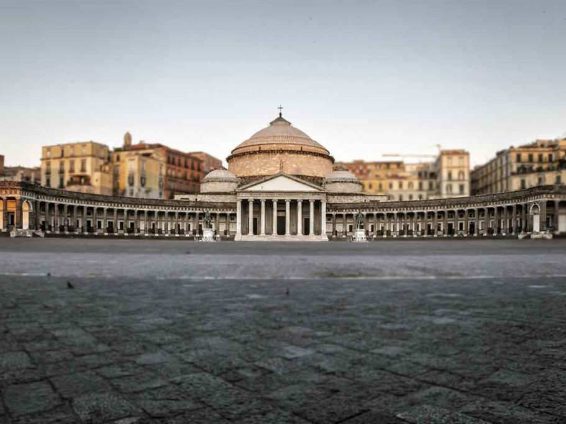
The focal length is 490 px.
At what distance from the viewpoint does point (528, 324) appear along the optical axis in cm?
551

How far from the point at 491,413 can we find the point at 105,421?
7.26 feet

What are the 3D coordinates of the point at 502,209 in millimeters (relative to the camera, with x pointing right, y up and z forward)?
(30511, 332, 67417)

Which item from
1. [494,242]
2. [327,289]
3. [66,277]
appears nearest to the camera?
[327,289]

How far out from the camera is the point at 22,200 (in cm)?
5583

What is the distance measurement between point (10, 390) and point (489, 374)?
3354mm

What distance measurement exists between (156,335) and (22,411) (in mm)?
2094

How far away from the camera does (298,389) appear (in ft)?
10.8

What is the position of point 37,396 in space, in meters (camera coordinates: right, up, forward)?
(-1.56, -1.18, 3.10)

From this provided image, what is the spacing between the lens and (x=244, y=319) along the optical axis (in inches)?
230

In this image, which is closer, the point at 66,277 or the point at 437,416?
the point at 437,416

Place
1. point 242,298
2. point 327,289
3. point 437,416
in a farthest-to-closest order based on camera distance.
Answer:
1. point 327,289
2. point 242,298
3. point 437,416

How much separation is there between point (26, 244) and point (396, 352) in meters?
35.6

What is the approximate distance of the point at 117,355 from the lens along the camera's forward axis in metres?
4.15

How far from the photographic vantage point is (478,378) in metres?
3.49

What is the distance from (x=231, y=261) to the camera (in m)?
17.4

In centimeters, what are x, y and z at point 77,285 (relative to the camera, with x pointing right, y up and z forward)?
(-394, -142, 932)

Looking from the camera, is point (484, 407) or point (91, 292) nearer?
point (484, 407)

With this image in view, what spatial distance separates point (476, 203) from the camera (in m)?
69.7

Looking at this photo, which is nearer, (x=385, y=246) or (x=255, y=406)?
(x=255, y=406)

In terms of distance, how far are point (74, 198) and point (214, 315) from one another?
66103mm

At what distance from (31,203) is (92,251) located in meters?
39.0

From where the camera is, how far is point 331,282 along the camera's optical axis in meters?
10.2
